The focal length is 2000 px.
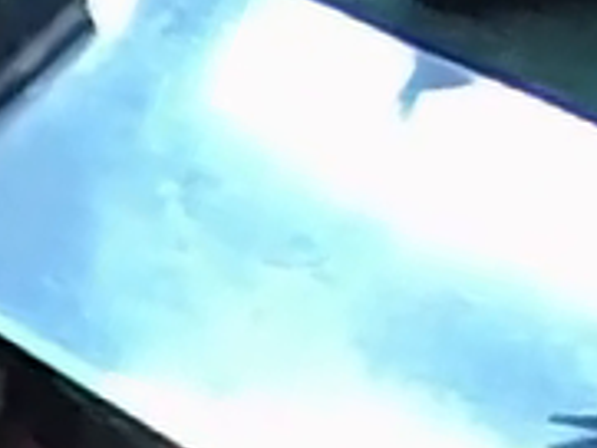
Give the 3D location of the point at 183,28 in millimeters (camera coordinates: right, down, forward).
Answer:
(-53, -90, 925)

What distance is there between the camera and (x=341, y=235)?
0.810m

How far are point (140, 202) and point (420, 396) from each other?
169mm

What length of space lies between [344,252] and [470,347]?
7.1cm

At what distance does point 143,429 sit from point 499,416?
0.135 m

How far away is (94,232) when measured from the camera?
0.836 metres

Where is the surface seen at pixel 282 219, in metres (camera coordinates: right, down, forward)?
(-0.007, -0.002, 0.814)

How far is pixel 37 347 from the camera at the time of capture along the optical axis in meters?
0.790

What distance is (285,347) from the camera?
0.767m

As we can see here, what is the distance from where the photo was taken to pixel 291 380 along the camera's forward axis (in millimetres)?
748

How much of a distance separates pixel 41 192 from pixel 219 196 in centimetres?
7.7

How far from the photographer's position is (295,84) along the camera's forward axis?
0.876 m

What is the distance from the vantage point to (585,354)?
76.0 centimetres

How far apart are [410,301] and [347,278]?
27 mm

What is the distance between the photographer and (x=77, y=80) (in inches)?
35.74

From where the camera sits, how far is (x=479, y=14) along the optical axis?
37.26 inches

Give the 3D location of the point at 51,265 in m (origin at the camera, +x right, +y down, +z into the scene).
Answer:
(-0.100, 0.016, 0.823)
